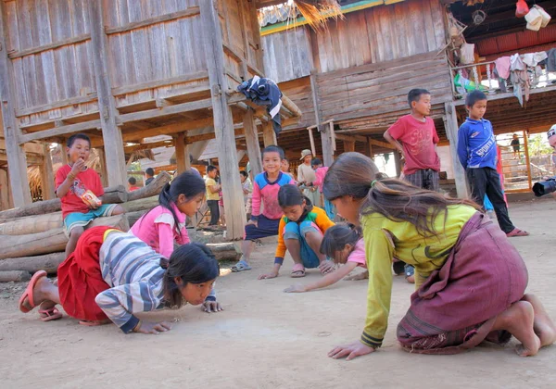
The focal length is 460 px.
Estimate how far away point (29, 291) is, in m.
3.11
